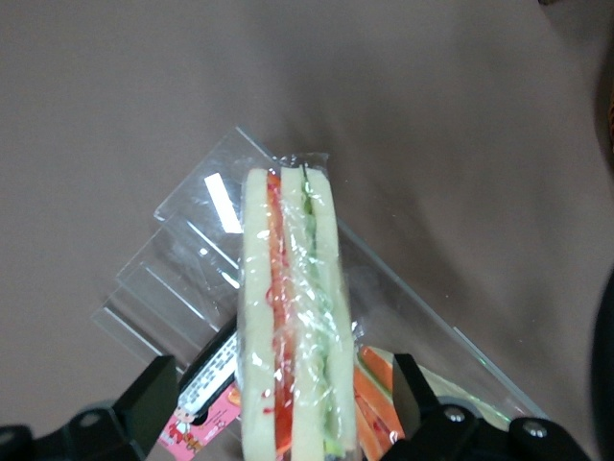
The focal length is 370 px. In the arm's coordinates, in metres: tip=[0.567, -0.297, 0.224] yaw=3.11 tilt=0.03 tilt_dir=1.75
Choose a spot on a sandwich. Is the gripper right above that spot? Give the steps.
Sandwich: at (293, 327)
Where the gripper would land: (288, 351)
Offset right in the image ≈ 0.002 m
Offset up in the image ≈ 0.008 m
Image right, in the arm's axes = (cos(yaw), sin(yaw)) = (cos(3.11), sin(3.11)) = (-1.000, 0.032)
Image up, in the arm's axes = (-sin(yaw), cos(yaw)) = (-0.032, -1.000)
Move = offset right * image right + offset up * image up = 0.002 * (-1.000, 0.032) + 0.008 * (-0.032, -1.000) = (-0.002, -0.008) m
New position = tip + move = (0.567, -0.297) + (-0.002, -0.008) = (0.565, -0.305) m
Length of the move = sqrt((-0.002)^2 + (-0.008)^2) = 0.008 m
Lined up (within 0.02 m)? 0.008 < 0.02, so yes
